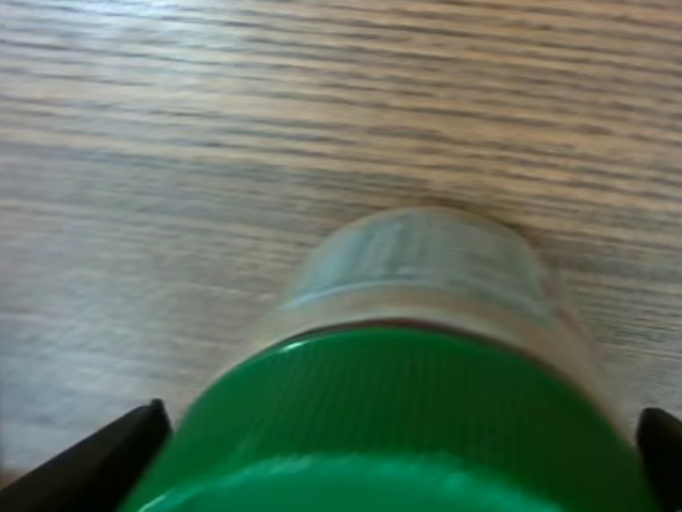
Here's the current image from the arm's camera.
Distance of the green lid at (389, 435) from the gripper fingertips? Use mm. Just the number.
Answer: 37
